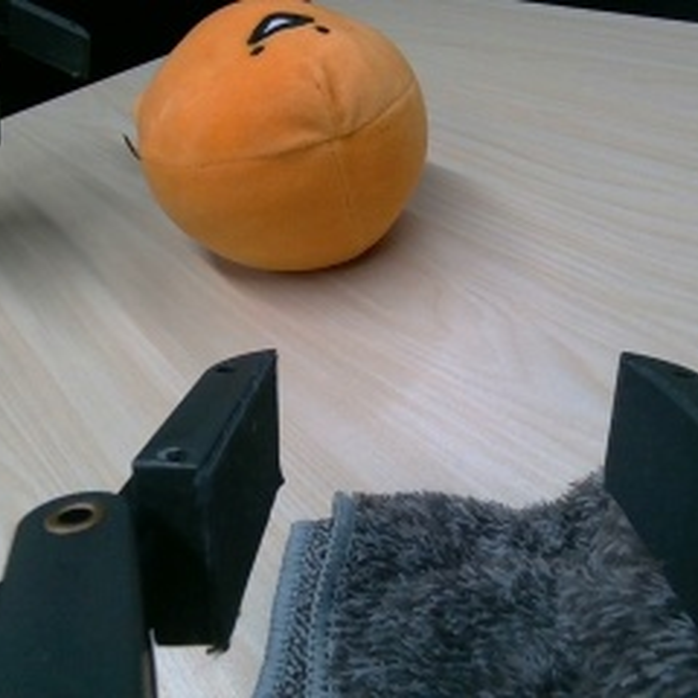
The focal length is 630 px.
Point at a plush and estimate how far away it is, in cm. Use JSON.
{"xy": [277, 109], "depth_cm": 23.0}
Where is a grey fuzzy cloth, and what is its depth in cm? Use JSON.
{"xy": [455, 597], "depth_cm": 13.8}
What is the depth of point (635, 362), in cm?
9.5
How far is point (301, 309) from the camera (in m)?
0.28
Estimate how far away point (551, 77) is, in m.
0.43
